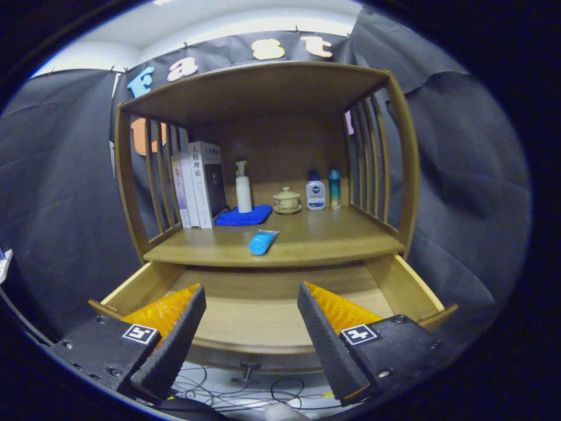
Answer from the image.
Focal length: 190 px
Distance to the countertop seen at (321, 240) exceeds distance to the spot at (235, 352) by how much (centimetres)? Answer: Approx. 17cm
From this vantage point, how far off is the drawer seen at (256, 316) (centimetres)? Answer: Approx. 29cm
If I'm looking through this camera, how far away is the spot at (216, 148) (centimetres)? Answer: Approx. 56cm
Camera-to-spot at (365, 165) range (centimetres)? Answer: Approx. 45cm
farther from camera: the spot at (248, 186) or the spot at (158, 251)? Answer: The spot at (248, 186)
